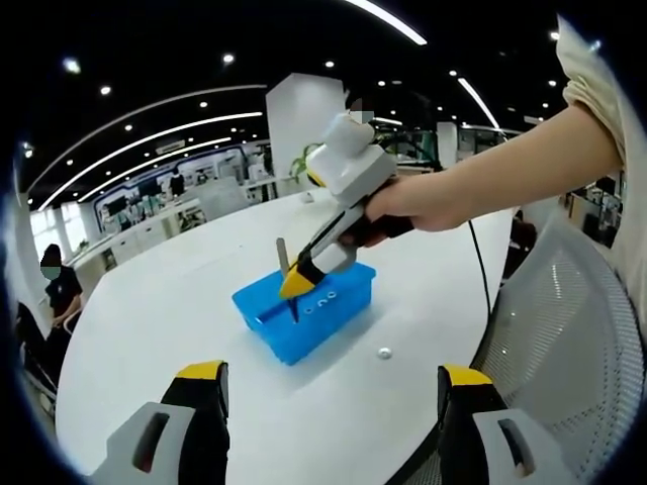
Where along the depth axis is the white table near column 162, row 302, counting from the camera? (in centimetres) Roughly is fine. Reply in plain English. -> Its depth is about 35 centimeters.
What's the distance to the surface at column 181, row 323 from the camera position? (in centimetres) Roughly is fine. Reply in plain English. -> Roughly 29 centimeters from the viewpoint.
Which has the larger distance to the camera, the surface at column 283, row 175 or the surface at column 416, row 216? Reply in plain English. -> Looks like the surface at column 283, row 175.
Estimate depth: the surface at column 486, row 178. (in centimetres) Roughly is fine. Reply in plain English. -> 14 centimeters from the camera.
